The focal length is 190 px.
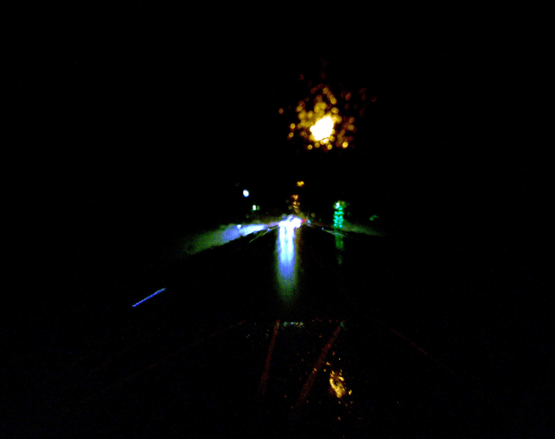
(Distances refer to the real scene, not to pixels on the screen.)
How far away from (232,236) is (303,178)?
24.3ft

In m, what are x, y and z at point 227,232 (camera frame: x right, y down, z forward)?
(-3.43, 0.71, 13.22)

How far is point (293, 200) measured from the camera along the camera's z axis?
3721 centimetres

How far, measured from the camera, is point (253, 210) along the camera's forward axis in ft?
77.6

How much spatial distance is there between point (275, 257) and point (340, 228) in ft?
53.0

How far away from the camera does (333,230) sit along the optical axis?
2251 cm

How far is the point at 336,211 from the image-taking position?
83.7ft

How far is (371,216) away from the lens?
48.1ft

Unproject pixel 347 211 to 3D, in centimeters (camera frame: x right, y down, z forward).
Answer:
(738, -111, 2082)

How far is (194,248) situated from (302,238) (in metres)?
9.26

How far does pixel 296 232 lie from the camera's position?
23084 mm

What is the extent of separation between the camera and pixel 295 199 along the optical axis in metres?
32.8

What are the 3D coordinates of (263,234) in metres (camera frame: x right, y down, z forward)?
(-1.66, 1.41, 21.47)

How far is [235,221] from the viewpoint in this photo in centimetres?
1565

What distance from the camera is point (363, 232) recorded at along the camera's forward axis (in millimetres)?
16060

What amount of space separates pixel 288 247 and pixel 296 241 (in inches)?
135
